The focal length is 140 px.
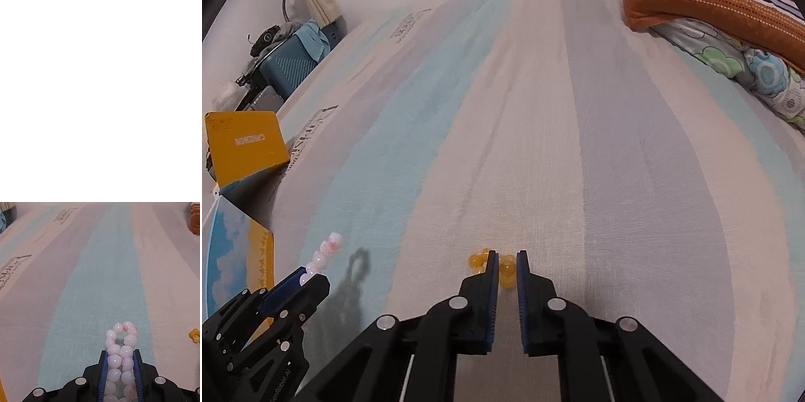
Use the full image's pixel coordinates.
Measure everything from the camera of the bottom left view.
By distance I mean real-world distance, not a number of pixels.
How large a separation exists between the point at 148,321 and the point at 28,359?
0.600 ft

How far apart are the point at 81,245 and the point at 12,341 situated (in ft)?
1.064

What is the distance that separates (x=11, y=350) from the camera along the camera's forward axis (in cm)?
17.7

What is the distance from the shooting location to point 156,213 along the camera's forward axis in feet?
2.226

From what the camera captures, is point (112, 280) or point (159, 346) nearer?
point (159, 346)

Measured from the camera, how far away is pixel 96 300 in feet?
0.765

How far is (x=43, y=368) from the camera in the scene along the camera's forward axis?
15.7 cm

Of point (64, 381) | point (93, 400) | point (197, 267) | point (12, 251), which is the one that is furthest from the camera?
point (12, 251)

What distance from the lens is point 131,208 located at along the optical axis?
2.357 ft

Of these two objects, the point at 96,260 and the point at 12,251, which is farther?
the point at 12,251

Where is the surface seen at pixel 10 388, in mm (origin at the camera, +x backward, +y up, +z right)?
(-137, -110, -129)

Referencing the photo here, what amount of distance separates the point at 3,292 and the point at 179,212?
1063 millimetres

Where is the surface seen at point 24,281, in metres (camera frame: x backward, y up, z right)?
(-0.298, 0.054, -0.180)

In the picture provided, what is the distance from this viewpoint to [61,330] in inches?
7.69

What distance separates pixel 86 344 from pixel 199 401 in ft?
0.496

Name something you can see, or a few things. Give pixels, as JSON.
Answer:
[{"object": "pink bead bracelet", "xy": [121, 364]}]

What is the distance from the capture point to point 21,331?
199 millimetres

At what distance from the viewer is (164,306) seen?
21.6 centimetres
